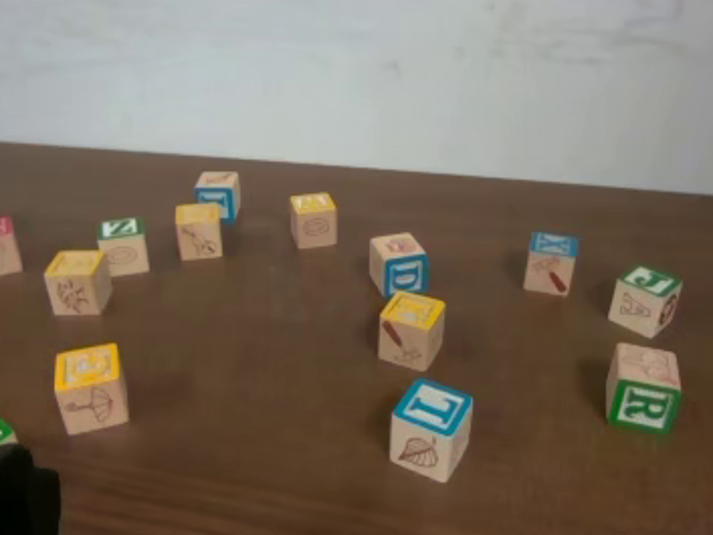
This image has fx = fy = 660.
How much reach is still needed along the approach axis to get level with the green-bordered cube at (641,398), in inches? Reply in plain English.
Along the tool axis, the green-bordered cube at (641,398) sits beyond the tool tip by 7.9 inches.
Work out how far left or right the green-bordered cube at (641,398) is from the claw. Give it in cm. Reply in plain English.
Lining my fingers up with the green-bordered cube at (641,398) takes a sideways move of 14.3 centimetres to the right.
